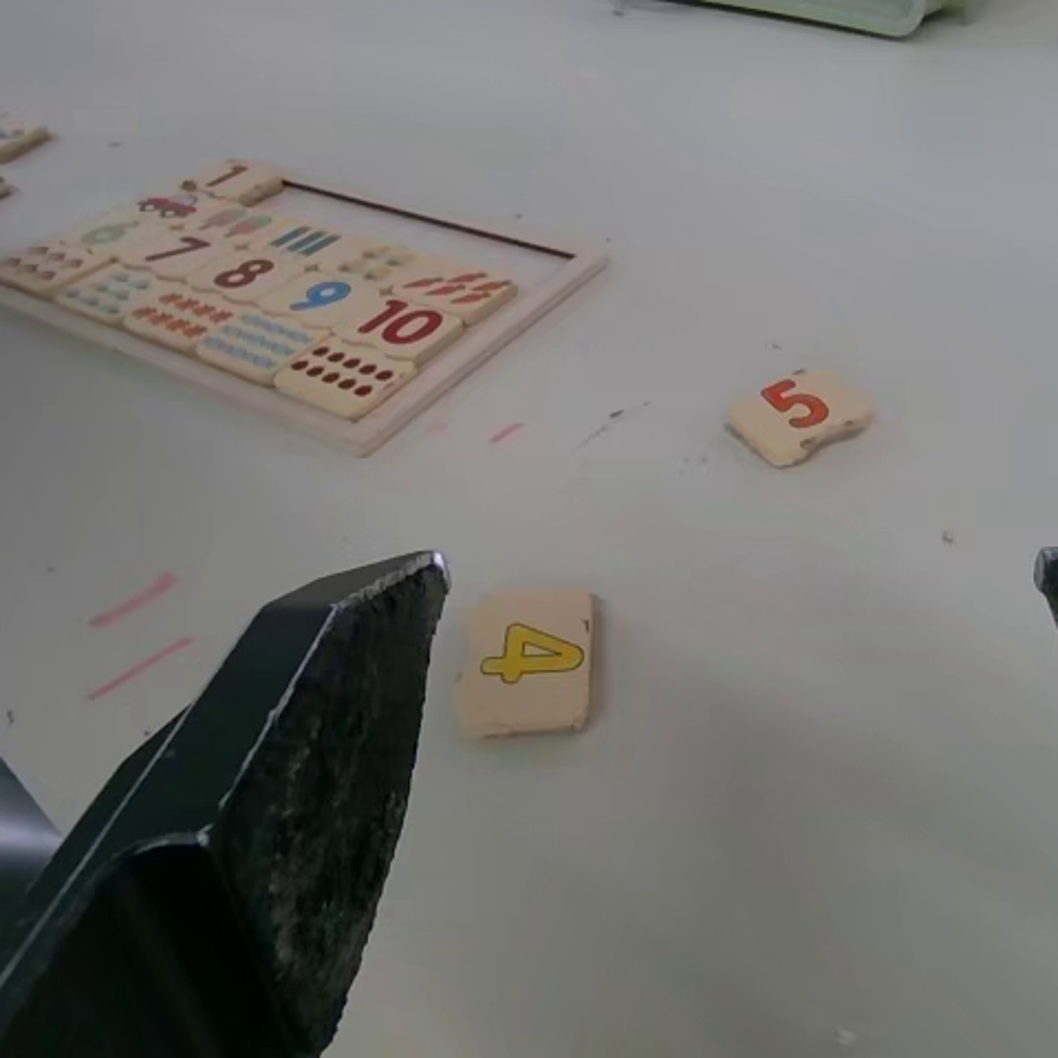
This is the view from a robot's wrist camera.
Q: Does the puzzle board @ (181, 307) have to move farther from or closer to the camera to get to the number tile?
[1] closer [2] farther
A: [1]
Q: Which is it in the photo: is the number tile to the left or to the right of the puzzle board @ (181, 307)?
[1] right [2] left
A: [1]
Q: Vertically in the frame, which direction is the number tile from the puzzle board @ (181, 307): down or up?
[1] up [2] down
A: [2]
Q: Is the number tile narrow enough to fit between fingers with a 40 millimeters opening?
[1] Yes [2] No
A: [1]
